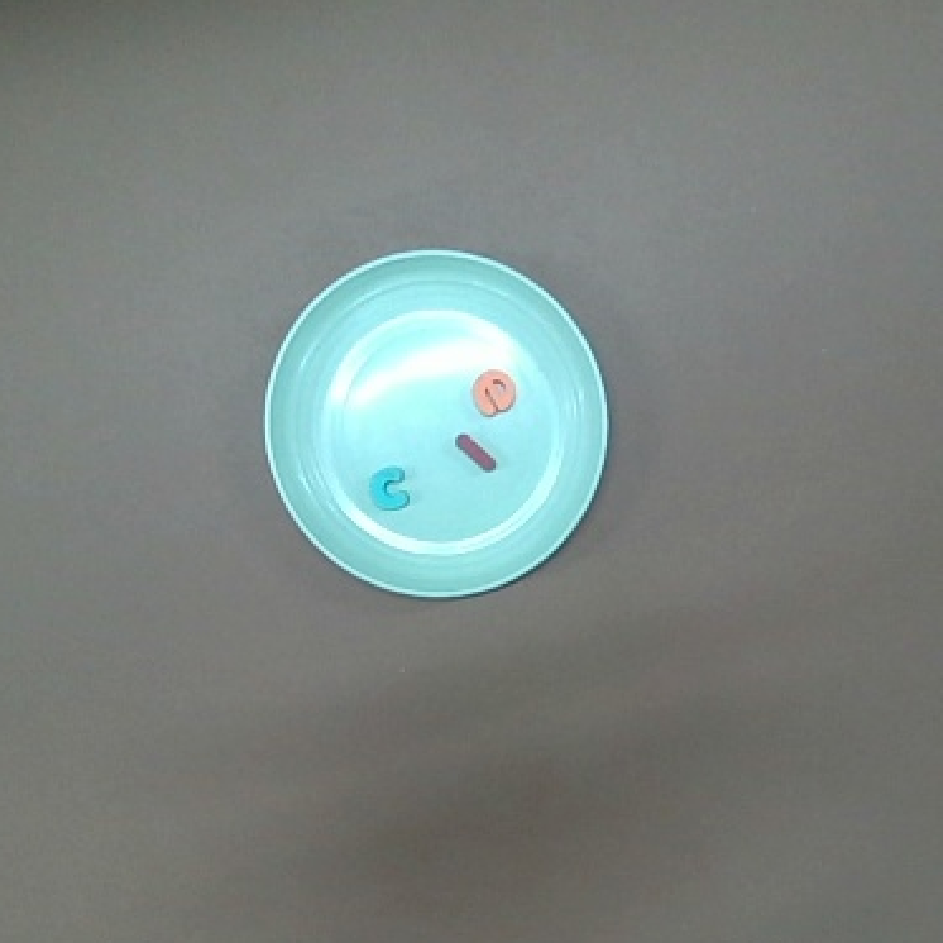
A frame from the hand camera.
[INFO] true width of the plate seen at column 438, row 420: 7.8in
